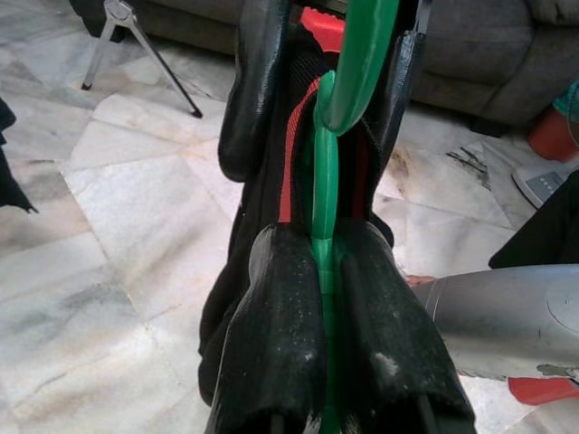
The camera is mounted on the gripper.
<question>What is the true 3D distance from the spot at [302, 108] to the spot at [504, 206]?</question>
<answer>1376 mm</answer>
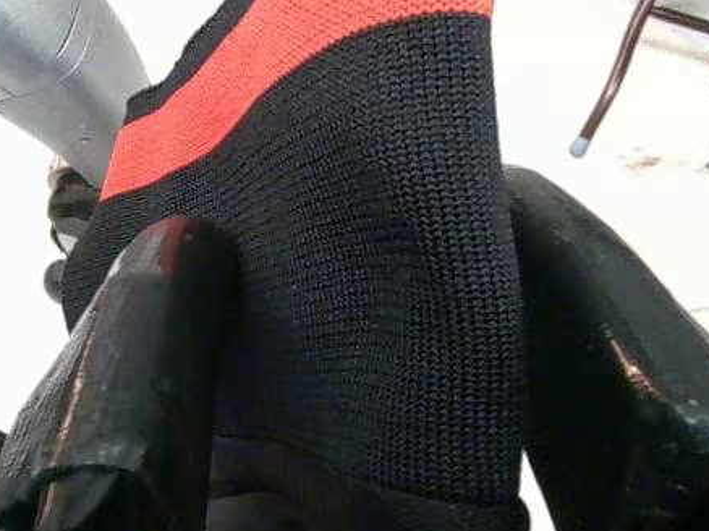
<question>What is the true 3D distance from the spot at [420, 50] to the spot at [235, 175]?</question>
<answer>38 mm</answer>
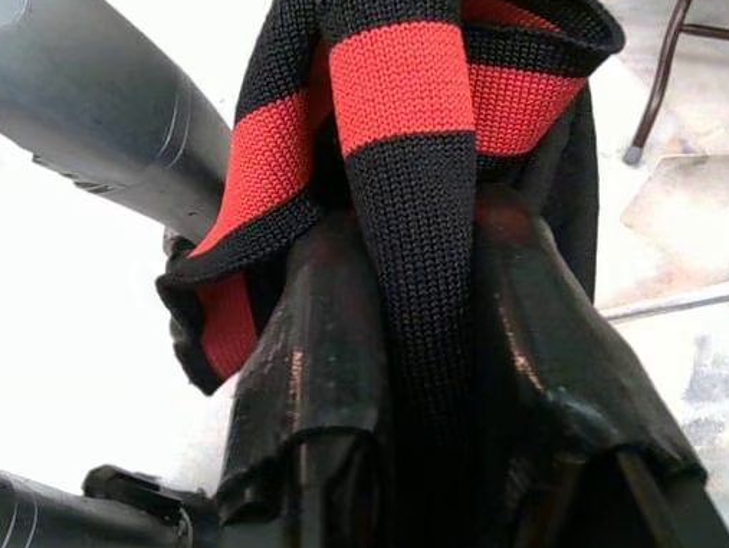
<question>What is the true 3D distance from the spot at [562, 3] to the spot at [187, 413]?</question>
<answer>797 mm</answer>
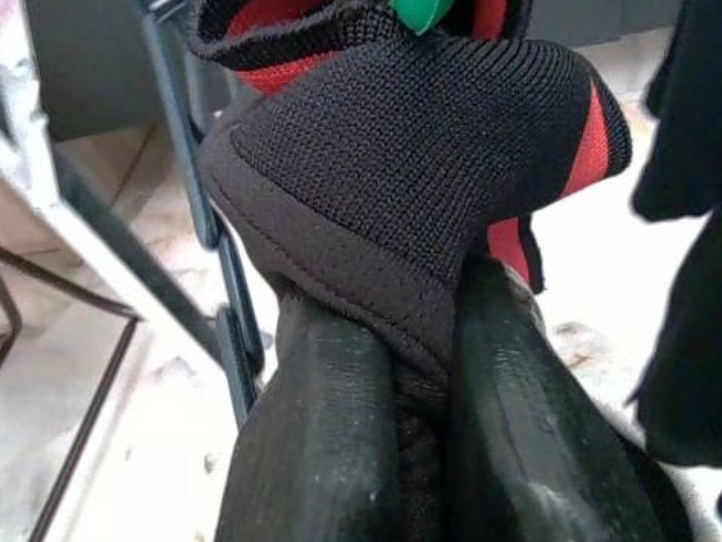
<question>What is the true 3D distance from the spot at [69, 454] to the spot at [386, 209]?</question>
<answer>951 mm</answer>
